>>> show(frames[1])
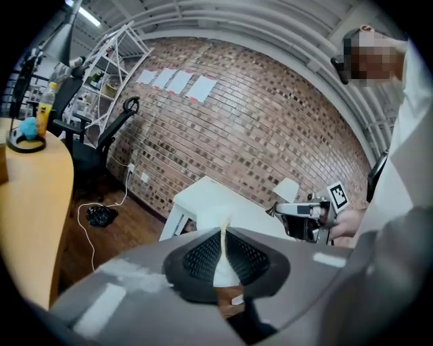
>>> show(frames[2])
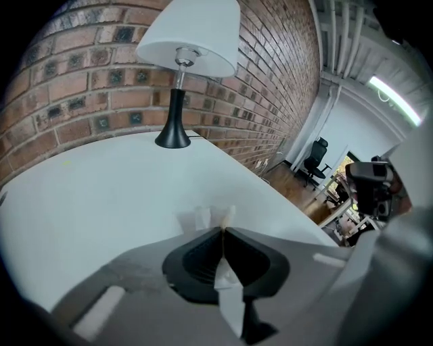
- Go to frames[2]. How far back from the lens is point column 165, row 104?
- 0.263m
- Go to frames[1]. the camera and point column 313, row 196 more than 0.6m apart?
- no
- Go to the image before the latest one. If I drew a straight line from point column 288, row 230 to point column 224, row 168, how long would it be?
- 0.770m
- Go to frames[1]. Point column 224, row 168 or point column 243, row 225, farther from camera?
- point column 224, row 168
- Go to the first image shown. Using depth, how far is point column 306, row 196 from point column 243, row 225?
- 0.980m
